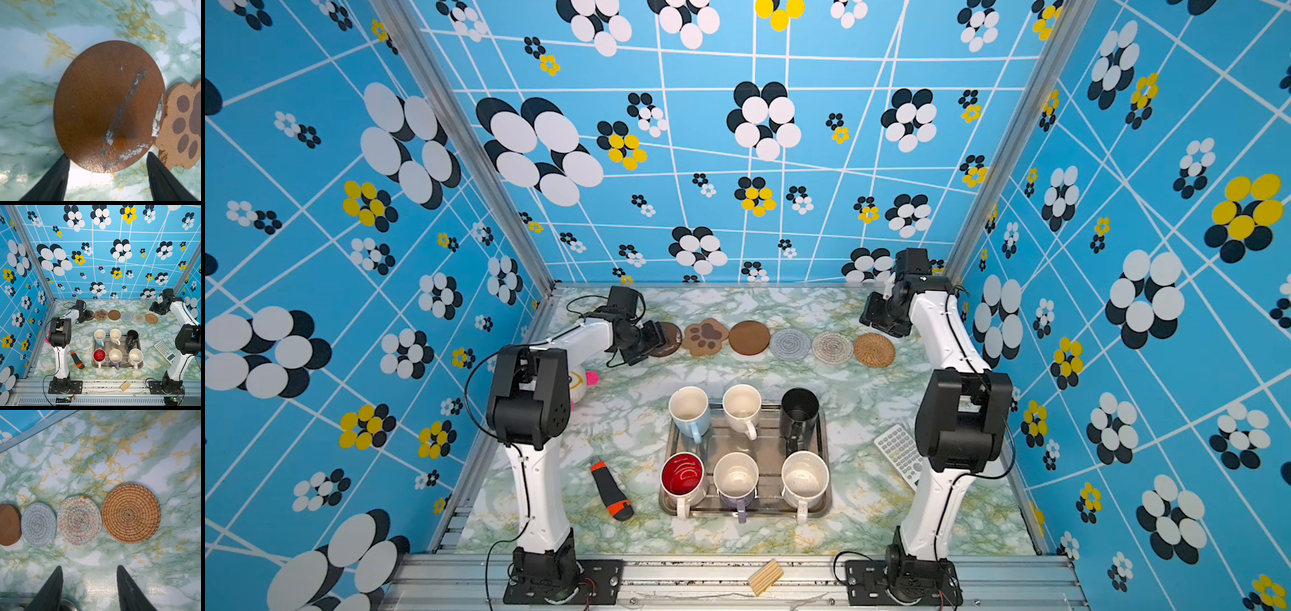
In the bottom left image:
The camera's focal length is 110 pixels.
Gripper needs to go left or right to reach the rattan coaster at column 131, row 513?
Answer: Right.
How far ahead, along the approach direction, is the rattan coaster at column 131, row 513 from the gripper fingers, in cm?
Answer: ~12.3 cm.
